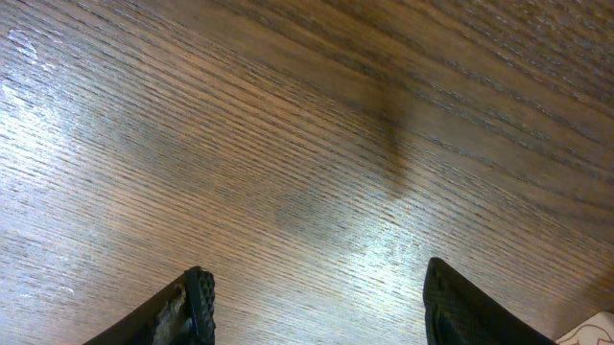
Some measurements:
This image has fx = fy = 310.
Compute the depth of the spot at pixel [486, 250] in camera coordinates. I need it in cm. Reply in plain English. That's 12 centimeters.
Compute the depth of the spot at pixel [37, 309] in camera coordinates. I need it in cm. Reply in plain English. That's 14 centimeters.
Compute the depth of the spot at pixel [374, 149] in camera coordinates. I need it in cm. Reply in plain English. That's 10 centimeters.
